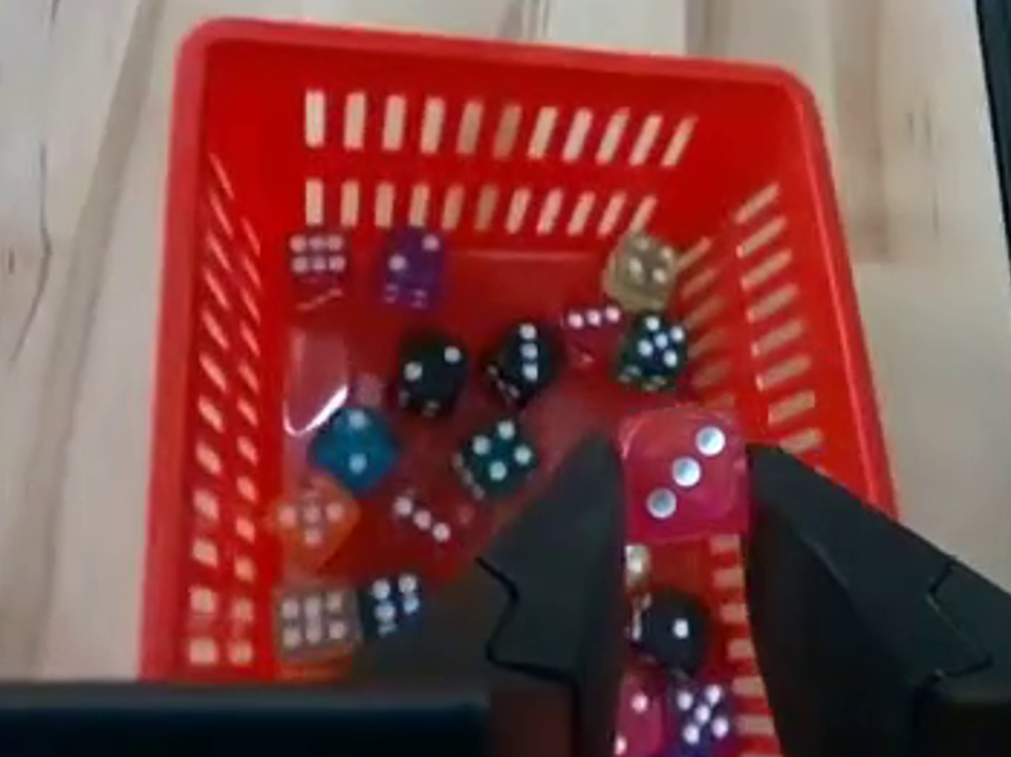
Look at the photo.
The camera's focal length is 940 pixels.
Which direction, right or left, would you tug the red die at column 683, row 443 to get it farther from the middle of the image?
right
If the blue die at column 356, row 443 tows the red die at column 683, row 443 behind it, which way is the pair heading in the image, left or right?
left
